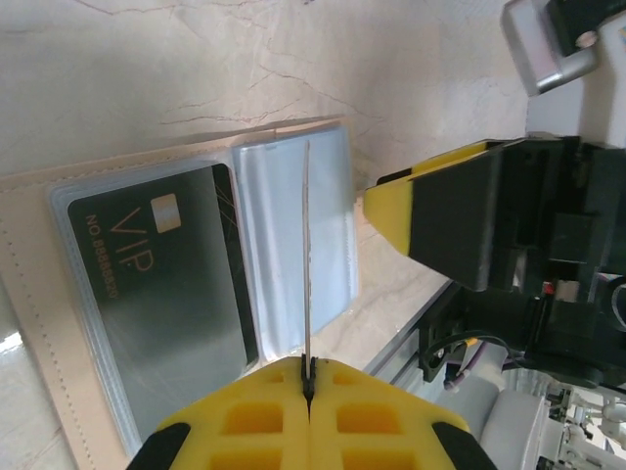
Operator: Need to know the nearer one: the surface at 480,29 or the surface at 174,115.
Robot: surface at 174,115
Operator: Tell me how far it is between the surface at 526,395 and the surface at 174,115. (in mm) No need to be exact. Just the number.
Robot: 744
Operator: Distance of the surface at 370,387 from the lens? (in mm) No need to be exact. Just the number.
Robot: 74
Operator: Judge whether the surface at 151,284 lies more than 200mm away from the camera. (Y/N)
Robot: N
Operator: If I'm looking through this camera, how far away is the surface at 514,423? (in mm) No need to be exact. Just the number.
Robot: 609
Operator: The surface at 199,316 or the surface at 526,395, which one's closer?
Robot: surface at 199,316
